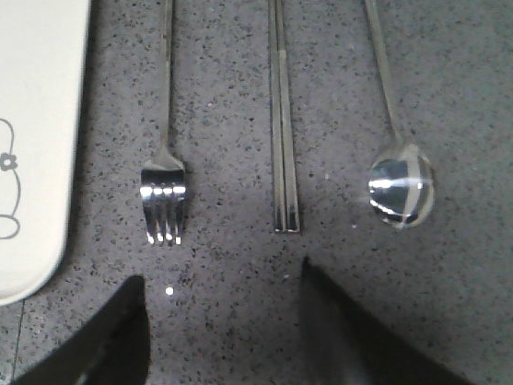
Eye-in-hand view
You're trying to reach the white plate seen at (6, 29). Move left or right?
That's left.

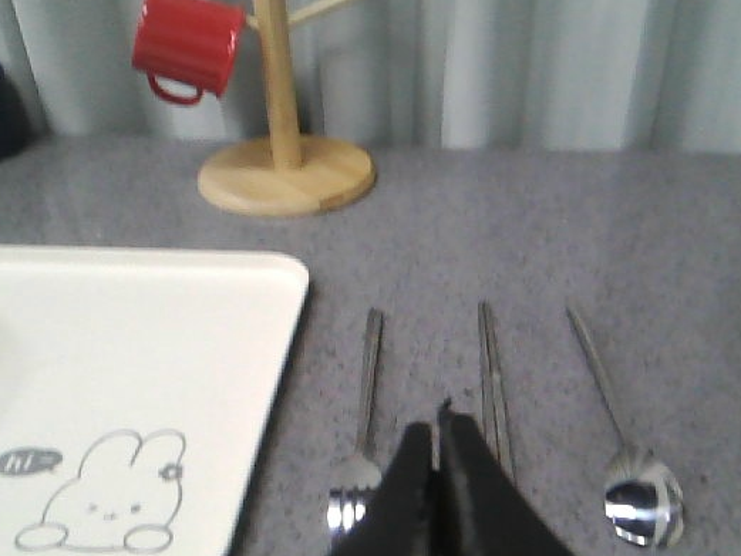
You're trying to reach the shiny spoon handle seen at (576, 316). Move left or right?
That's right.

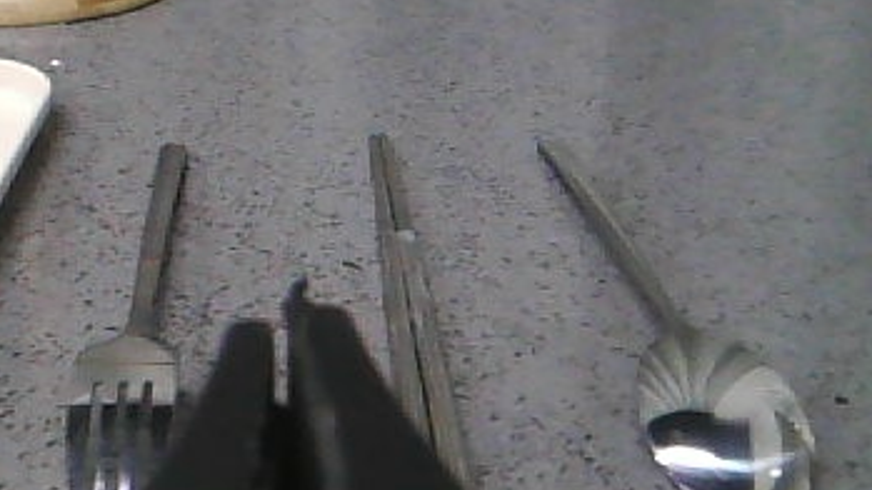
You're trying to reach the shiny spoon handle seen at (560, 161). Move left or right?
That's right.

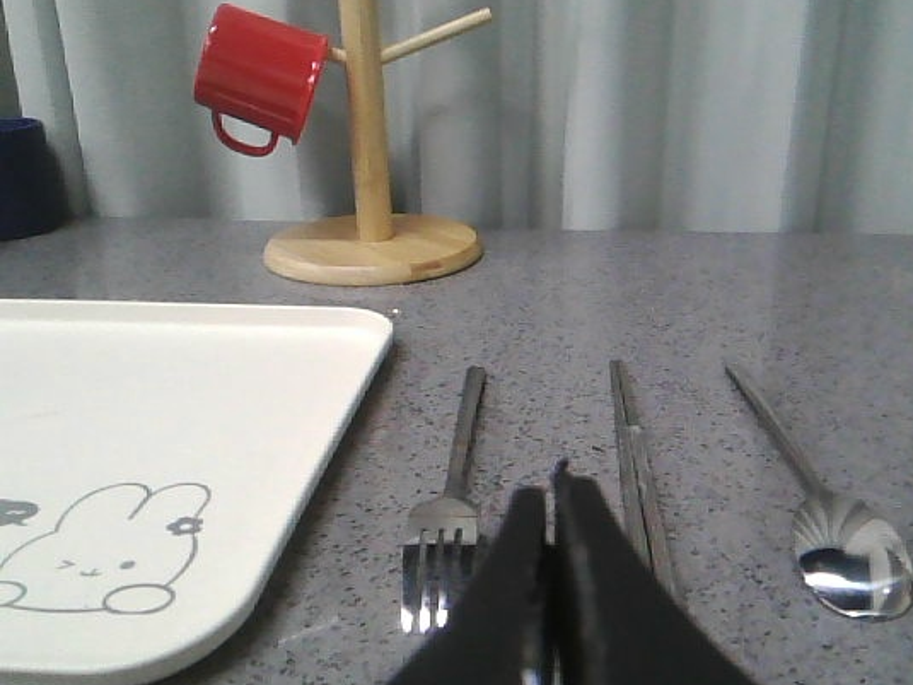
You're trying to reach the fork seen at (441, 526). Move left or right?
That's left.

